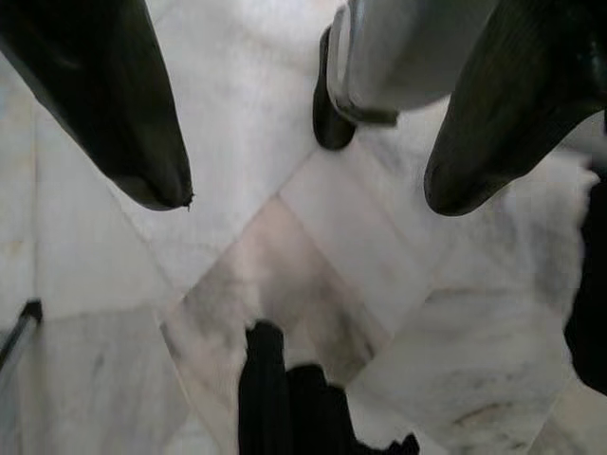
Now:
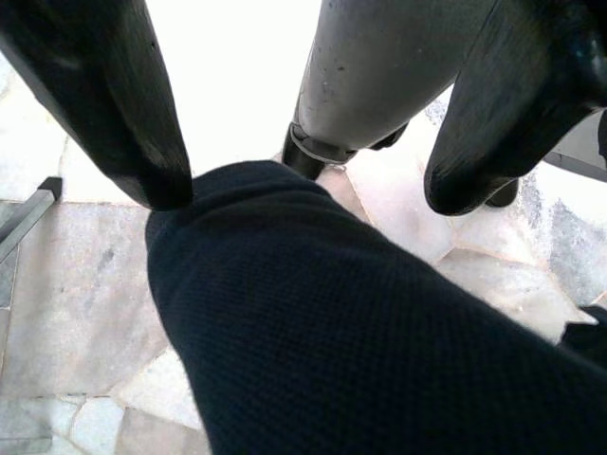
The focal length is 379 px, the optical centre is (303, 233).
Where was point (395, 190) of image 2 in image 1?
[359, 246]
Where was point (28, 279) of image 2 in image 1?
[30, 399]
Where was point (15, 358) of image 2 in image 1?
out of view
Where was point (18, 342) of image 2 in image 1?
out of view
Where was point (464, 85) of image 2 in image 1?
on the gripper
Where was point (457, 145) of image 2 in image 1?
on the gripper
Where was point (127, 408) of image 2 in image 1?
out of view
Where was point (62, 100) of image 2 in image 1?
on the gripper
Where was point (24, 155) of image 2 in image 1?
out of view
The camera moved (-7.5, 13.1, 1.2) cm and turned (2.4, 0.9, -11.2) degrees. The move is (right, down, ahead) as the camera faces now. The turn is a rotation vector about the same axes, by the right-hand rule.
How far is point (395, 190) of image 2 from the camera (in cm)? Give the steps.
In image 1: (359, 246)
Lens distortion: small
Without the rotation = (359, 246) rotated by (-2.4, -0.9, 11.2) degrees = (348, 272)
Shift in y = 272 - 190 = 82 px
Pixels from centre = 272 - 233 = 39 px
Depth = (focal length * move down - pixels from centre * move ahead) / shift = (379 * 13.1 - 39 * 1.2) / 82 = (4964.9 - 46.8) / 82 = 4918.1 / 82 = 60.0 cm
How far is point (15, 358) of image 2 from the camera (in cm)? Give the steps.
In image 1: out of view, so can't triangulate
Depth by eye ≈ 58.0 cm
